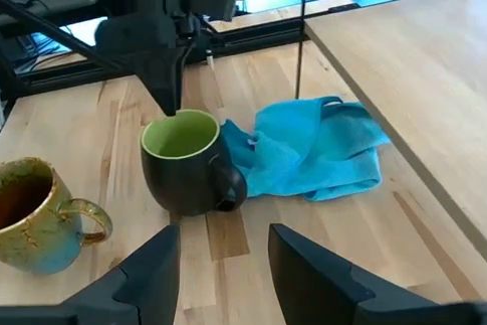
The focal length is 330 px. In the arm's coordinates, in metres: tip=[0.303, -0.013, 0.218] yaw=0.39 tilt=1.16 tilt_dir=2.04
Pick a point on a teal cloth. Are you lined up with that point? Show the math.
Teal cloth: pixel (311, 151)
Where the gripper would land if lowered straight down: below the picture
Offset right in the picture ≈ 0.104 m
Offset up in the picture ≈ 0.264 m
Picture right, in the arm's axes = (cos(yaw), sin(yaw)) = (cos(0.39), sin(0.39)) = (0.925, 0.380)
Picture up, in the arm's axes = (-sin(yaw), cos(yaw)) = (-0.380, 0.925)
Move = offset right · picture right + offset up · picture up = 0.104 · (0.925, 0.380) + 0.264 · (-0.380, 0.925) = (-0.004, 0.284) m
Target = tip + move = (0.303, -0.013) + (-0.004, 0.284) = (0.299, 0.271) m
Distance to move = √((-0.004)² + 0.284²) = 0.284 m
Lined up (within 0.02 m)? 0.284 ≥ 0.02, so no
